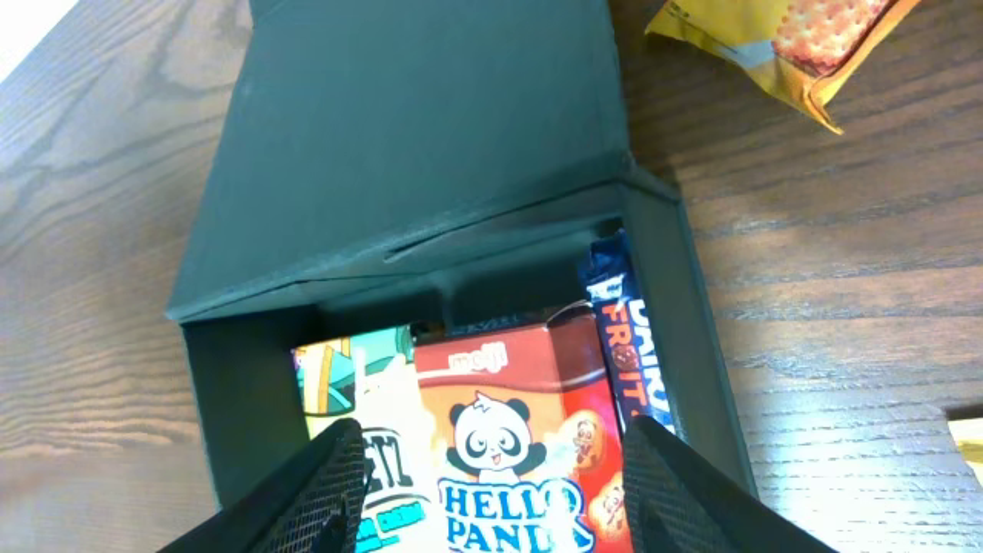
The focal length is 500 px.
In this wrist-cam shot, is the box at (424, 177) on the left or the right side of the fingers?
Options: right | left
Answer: left
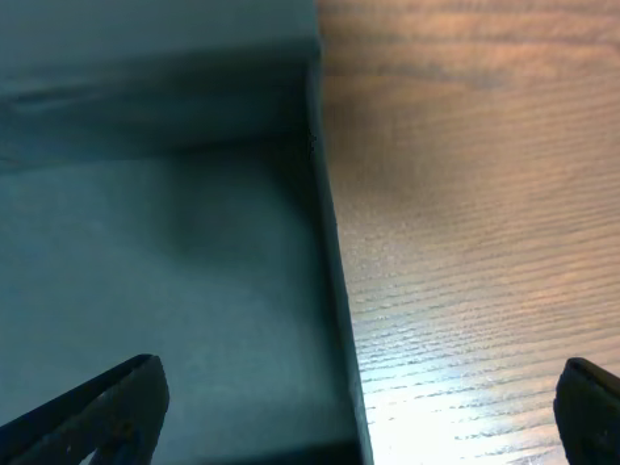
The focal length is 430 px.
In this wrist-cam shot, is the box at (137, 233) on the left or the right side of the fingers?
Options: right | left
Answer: left
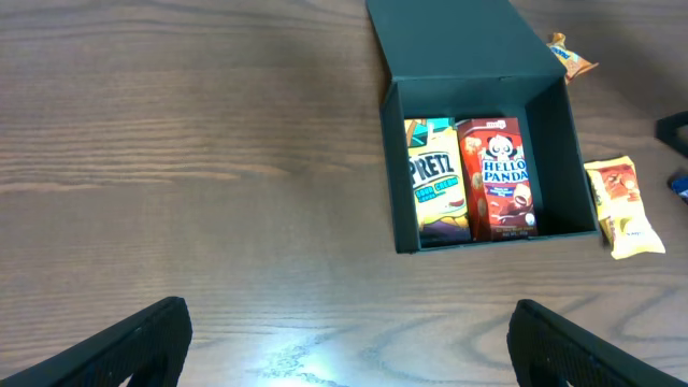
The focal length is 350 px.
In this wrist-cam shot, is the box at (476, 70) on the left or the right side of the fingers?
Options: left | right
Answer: right
